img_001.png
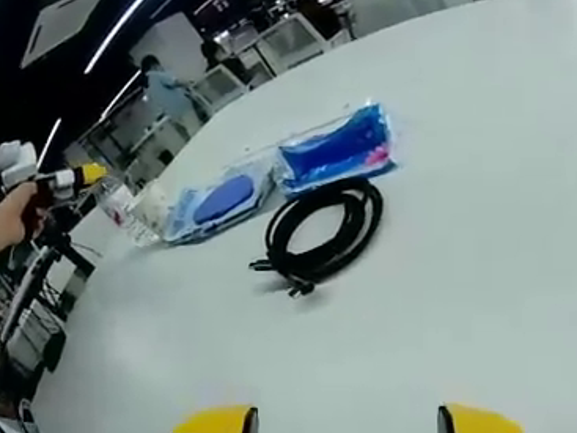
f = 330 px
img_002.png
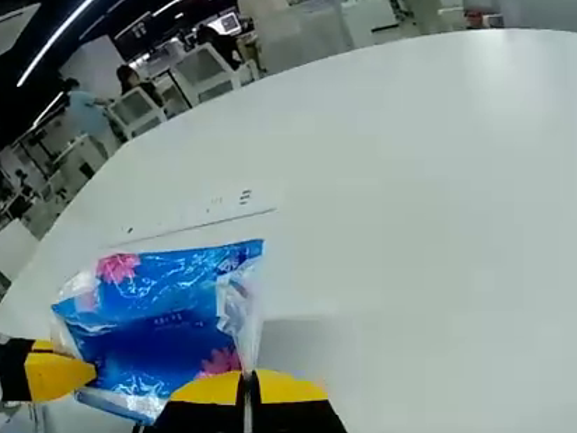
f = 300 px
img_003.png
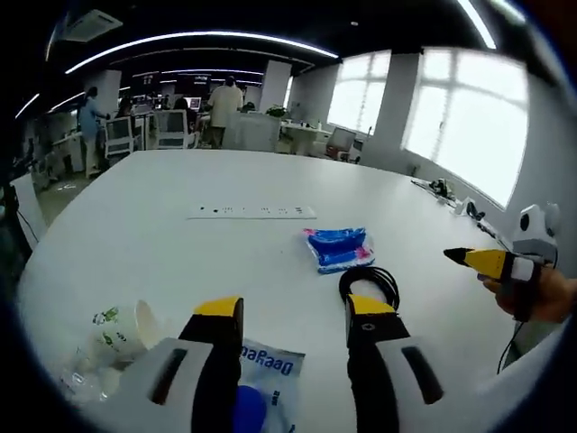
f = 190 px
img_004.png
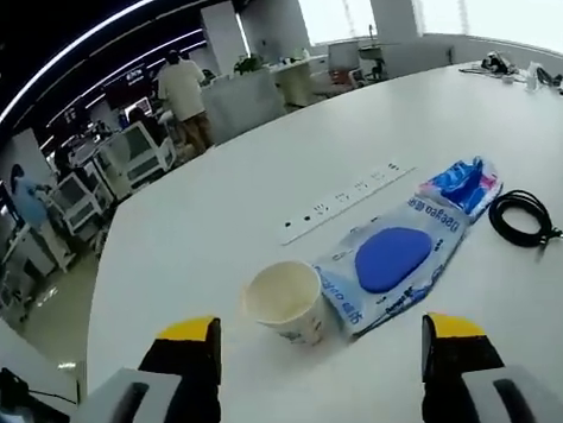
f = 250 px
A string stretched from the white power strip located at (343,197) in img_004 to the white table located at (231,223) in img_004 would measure 0.213 metres.
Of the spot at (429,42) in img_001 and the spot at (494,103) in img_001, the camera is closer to the spot at (494,103) in img_001.
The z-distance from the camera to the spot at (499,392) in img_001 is 0.114 metres.
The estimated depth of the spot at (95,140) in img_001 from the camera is 4.850 metres.
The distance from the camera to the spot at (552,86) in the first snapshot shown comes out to 0.245 metres.
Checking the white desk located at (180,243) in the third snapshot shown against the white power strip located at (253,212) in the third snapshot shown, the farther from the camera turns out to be the white power strip.
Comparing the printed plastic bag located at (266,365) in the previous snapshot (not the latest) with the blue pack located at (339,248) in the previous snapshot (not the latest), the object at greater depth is the blue pack.
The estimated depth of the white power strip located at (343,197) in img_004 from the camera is 0.416 metres.
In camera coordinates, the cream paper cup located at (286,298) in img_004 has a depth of 0.245 metres.
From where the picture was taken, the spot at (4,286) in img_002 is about 1.236 metres away.
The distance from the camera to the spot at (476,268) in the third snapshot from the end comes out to 0.167 metres.
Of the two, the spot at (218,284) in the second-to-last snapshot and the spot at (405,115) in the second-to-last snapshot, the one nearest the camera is the spot at (218,284) in the second-to-last snapshot.
